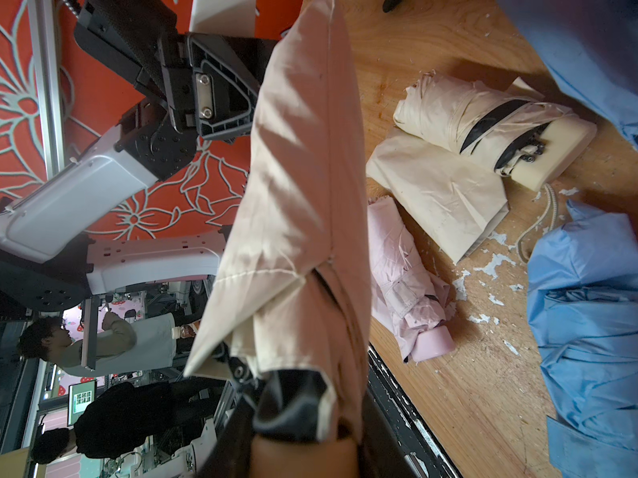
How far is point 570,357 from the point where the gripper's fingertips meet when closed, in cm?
19.7

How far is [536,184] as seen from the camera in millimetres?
221

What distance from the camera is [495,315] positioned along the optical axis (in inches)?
10.72

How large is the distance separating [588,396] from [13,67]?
0.828 metres

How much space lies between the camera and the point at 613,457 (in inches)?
7.05

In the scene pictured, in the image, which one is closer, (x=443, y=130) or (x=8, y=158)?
(x=443, y=130)

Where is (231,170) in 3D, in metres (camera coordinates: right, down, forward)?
(-0.245, -0.180, 0.733)

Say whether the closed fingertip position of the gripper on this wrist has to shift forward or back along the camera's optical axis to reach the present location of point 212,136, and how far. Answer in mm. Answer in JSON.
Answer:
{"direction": "forward", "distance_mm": 115}

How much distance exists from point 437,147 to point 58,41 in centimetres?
63.3

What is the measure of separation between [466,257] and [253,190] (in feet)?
0.903

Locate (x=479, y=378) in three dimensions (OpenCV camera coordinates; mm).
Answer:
(162, 132, 284)

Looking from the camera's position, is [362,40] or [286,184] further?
[362,40]

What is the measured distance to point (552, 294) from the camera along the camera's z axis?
21.4 centimetres

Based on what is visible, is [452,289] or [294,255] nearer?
[294,255]

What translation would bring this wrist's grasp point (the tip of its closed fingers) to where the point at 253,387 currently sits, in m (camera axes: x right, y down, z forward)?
(-0.013, -0.012, -0.026)

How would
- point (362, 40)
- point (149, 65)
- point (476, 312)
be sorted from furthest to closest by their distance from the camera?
1. point (362, 40)
2. point (476, 312)
3. point (149, 65)

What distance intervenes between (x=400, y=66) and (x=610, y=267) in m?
0.305

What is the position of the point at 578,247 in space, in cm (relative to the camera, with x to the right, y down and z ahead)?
(16.8, 0.5, 18.3)

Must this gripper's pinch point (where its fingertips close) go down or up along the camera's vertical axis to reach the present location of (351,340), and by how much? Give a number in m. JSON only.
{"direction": "up", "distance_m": 0.024}

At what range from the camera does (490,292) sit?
276mm

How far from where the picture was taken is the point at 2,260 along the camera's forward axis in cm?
28.0

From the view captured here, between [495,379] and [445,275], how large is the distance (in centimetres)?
10.1

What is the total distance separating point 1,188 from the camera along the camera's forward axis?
510mm

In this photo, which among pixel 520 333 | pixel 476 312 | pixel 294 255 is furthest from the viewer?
pixel 476 312

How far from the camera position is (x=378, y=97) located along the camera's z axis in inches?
15.39

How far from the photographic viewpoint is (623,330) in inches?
6.93

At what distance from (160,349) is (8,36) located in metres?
2.038
